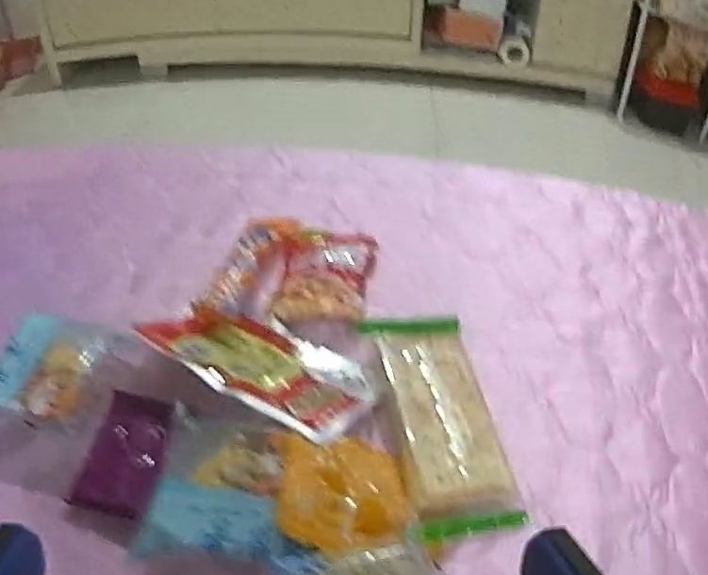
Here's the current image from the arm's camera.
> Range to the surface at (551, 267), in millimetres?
roughly 397 mm
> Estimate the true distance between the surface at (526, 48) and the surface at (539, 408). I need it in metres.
roughly 1.418 m
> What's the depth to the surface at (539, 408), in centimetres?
roughly 31.2 cm
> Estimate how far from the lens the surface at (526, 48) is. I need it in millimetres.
roughly 1462 mm
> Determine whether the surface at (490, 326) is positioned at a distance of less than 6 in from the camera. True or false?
false
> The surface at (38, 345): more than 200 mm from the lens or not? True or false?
true
